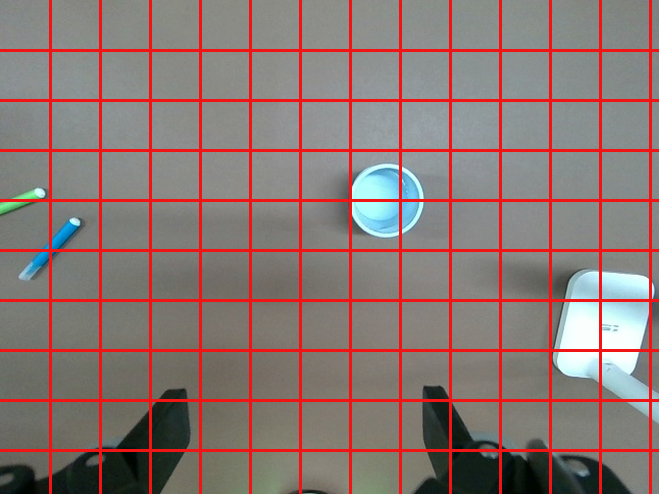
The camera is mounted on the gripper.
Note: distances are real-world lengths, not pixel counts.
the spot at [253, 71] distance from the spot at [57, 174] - 330 millimetres
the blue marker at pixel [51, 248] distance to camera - 593 millimetres
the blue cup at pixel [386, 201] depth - 578 millimetres
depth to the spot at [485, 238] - 588 millimetres
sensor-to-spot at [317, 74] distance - 549 millimetres
